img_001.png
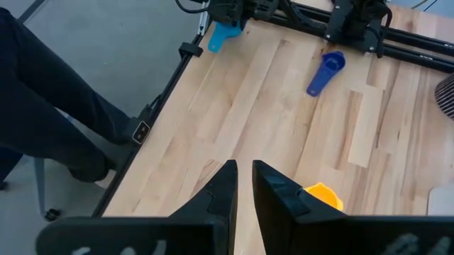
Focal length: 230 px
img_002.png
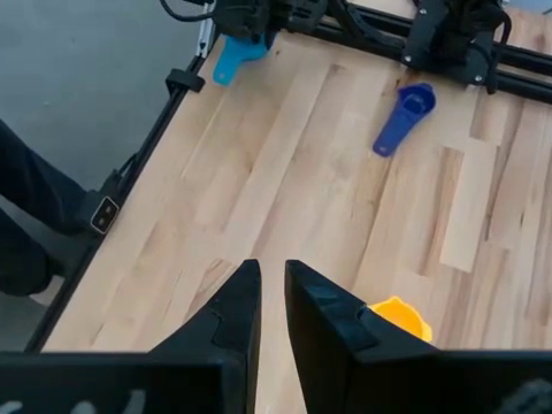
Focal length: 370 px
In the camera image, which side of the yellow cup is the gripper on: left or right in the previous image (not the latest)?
Left.
